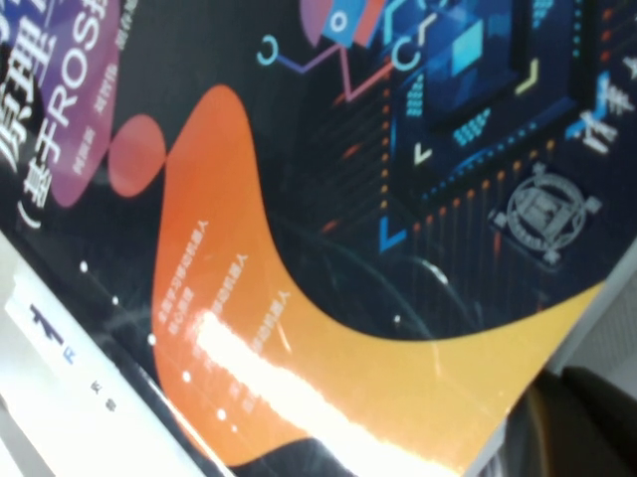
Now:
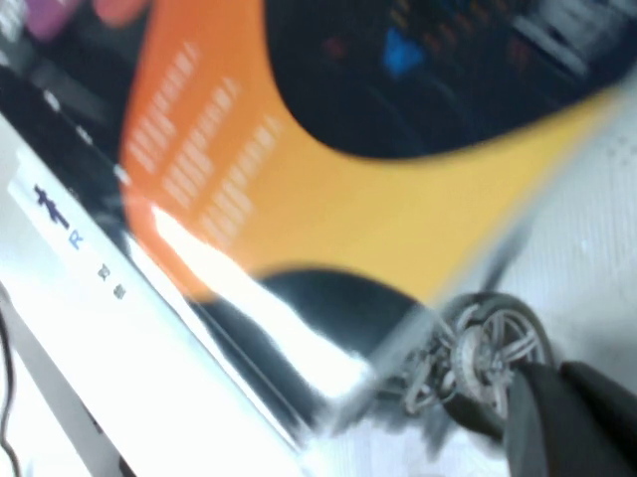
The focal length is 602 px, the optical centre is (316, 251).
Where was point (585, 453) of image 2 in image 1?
on the gripper
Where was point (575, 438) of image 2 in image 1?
on the gripper
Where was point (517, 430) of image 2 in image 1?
on the gripper
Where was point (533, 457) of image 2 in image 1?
on the gripper
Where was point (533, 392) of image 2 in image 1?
on the gripper
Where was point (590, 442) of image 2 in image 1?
on the gripper
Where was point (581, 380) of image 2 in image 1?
on the gripper
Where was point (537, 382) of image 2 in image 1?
on the gripper
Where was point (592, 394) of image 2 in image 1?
on the gripper
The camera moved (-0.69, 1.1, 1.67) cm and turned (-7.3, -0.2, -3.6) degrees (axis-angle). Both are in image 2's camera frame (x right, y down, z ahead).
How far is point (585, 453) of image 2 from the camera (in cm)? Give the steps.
In image 1: it moves with the camera, so can't triangulate
Depth by eye: about 8.4 cm
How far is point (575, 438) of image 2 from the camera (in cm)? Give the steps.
In image 1: it moves with the camera, so can't triangulate
Depth by eye: about 8.8 cm
